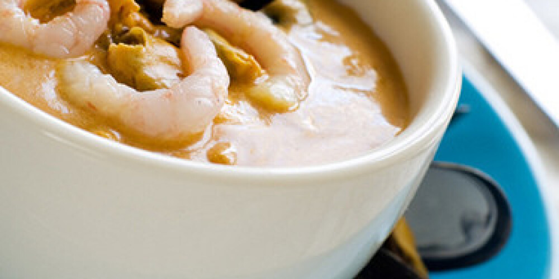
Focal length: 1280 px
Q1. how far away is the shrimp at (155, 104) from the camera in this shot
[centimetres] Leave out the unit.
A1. 27.9

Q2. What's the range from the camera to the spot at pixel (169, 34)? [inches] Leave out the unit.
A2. 12.7

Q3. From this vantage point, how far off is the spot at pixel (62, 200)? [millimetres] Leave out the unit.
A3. 254

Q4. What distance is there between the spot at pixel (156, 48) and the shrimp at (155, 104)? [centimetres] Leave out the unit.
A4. 3.3

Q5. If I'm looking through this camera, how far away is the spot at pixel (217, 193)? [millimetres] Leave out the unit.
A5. 253

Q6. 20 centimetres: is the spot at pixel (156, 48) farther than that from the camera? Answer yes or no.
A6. yes

